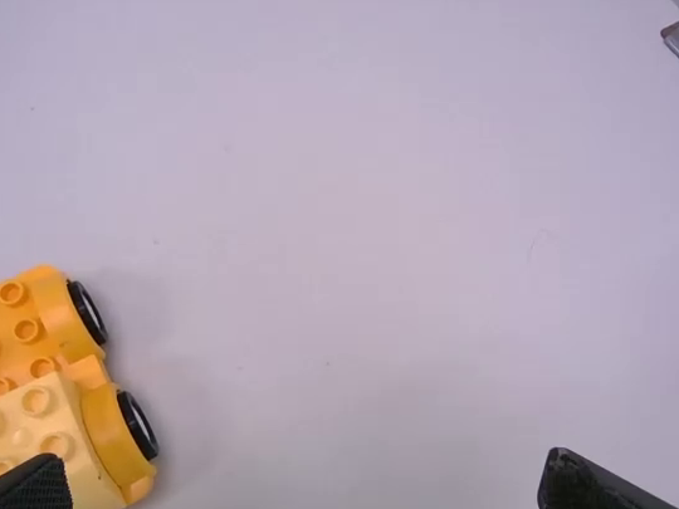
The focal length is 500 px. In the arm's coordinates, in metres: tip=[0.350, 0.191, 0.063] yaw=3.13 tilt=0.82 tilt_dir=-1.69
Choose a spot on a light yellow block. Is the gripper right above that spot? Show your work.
Light yellow block: pixel (34, 420)
Spot straight below the gripper: (276, 483)
Offset right in the image ≈ -0.076 m
Offset up in the image ≈ 0.019 m
Image right, in the arm's axes = (cos(yaw), sin(yaw)) = (cos(3.13), sin(3.13)) = (-1.000, 0.012)
Image up, in the arm's axes = (-sin(yaw), cos(yaw)) = (-0.012, -1.000)
Move = offset right * image right + offset up * image up = -0.076 * (-1.000, 0.012) + 0.019 * (-0.012, -1.000) = (0.076, -0.020) m
Target = tip + move = (0.350, 0.191) + (0.076, -0.020) = (0.426, 0.171) m
Distance to move = sqrt(0.076^2 + (-0.020)^2) = 0.079 m
Lined up (within 0.02 m)? 0.079 >= 0.02, so no
